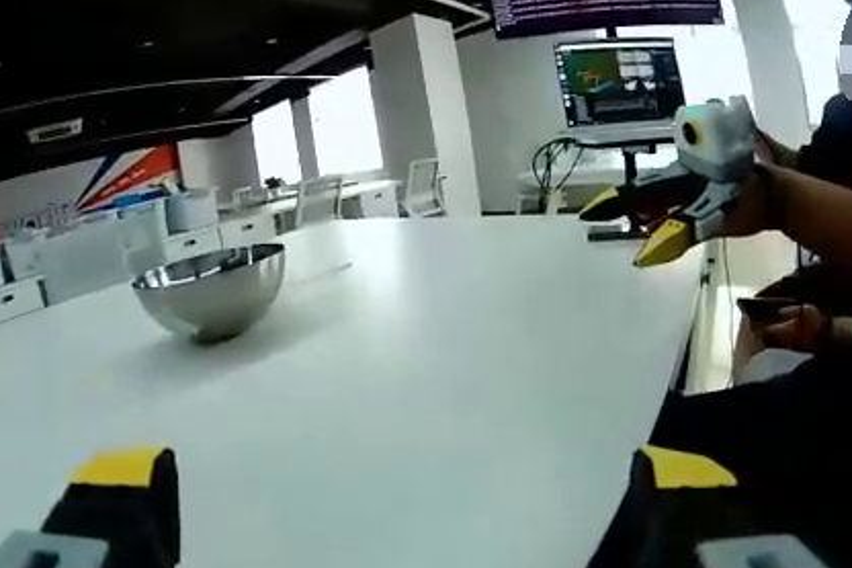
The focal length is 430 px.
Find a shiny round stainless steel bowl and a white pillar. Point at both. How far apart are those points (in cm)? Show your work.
Shiny round stainless steel bowl: pixel (207, 298), depth ≈ 41.5 cm
White pillar: pixel (416, 83), depth ≈ 442.2 cm
Difference across the image ≈ 187.1 cm
Depth difference = 442.2 − 41.5 = 400.7 cm
Distance = √(difference across the image² + depth difference²) = √(187.1² + 400.7²) = 442.2 cm
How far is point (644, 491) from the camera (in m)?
0.08
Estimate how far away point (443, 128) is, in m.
4.60
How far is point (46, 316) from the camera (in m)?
0.73
